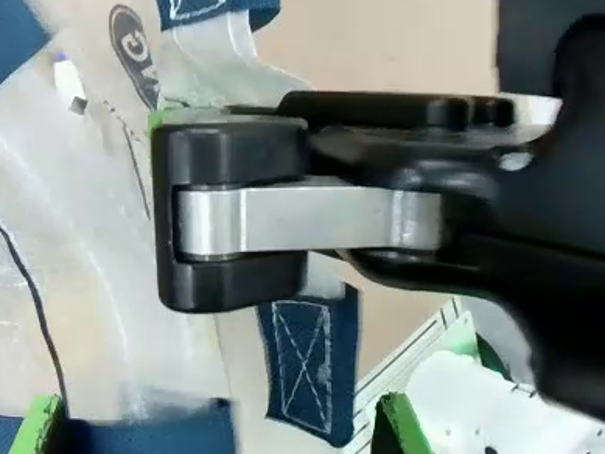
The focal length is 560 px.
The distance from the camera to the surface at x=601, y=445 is 57.9 cm.
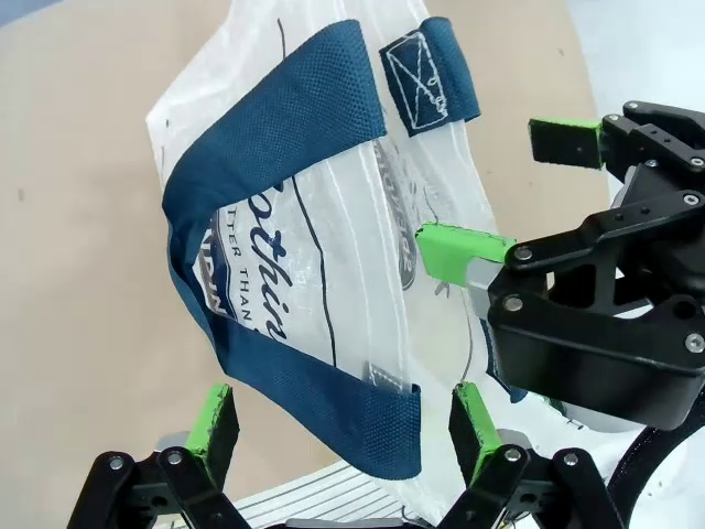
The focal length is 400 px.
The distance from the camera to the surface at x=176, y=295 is 38.3 cm.
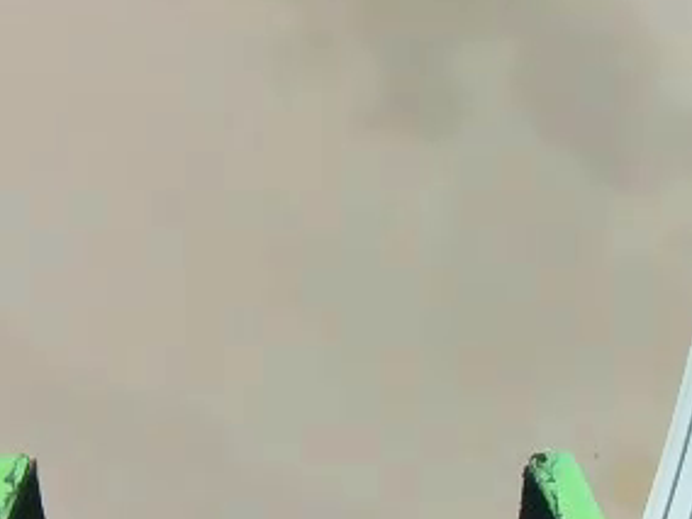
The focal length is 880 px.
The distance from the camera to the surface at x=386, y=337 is 59.7 cm.
